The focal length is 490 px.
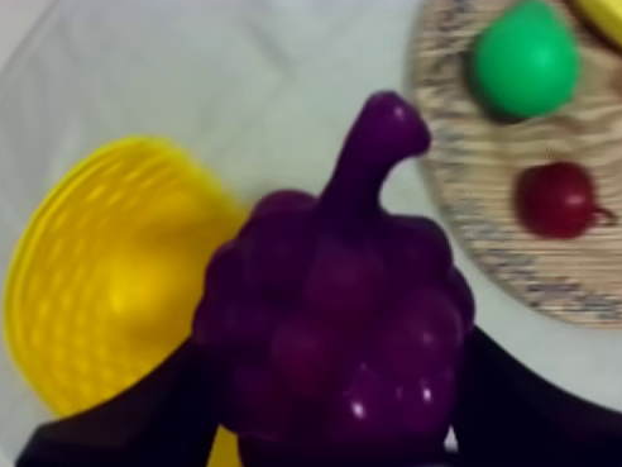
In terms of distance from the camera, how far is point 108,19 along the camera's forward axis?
0.361 metres

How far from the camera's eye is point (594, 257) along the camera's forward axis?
30.5 centimetres

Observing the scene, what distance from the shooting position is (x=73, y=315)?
0.338 meters

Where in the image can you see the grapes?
(334,327)

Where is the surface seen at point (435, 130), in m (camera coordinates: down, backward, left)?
(-0.069, -0.315, -0.083)

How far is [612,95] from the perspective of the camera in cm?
29.5

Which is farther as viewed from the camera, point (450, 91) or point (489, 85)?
point (450, 91)

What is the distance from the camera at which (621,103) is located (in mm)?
294

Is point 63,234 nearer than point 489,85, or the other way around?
point 489,85

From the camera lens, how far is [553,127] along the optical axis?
0.307m

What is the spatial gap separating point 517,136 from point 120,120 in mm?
302

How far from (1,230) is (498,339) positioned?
17.59 inches

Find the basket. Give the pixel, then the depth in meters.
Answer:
(106, 306), 0.370 meters

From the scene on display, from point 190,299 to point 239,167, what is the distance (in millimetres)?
107

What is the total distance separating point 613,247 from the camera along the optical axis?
30.4cm

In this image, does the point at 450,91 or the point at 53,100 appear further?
the point at 53,100

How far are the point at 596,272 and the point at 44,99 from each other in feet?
1.546

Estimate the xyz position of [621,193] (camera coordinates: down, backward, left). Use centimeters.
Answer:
(-3.0, -30.0, -22.3)

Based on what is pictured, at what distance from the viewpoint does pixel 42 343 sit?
303mm
